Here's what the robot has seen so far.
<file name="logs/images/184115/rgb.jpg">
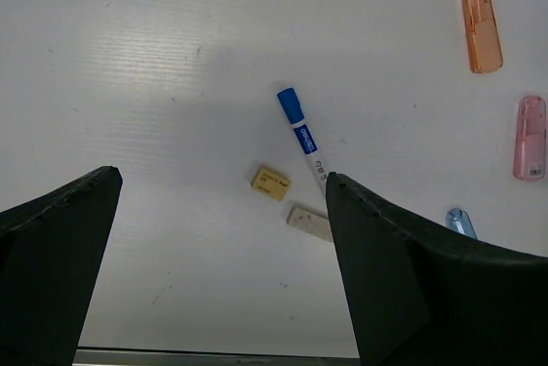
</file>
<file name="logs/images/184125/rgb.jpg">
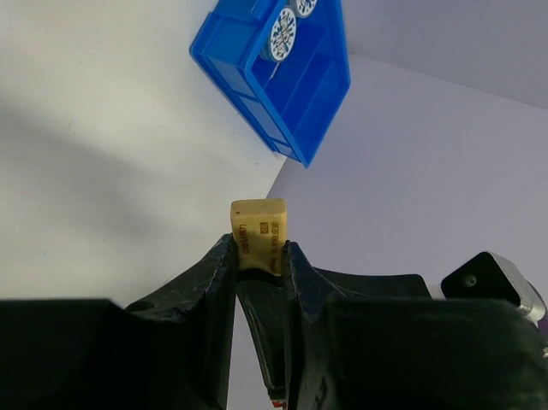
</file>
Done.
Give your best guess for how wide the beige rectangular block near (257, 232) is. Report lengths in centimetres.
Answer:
2.1cm wide.
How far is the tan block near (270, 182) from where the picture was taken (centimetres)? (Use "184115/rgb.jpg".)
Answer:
Depth: 36.3cm.
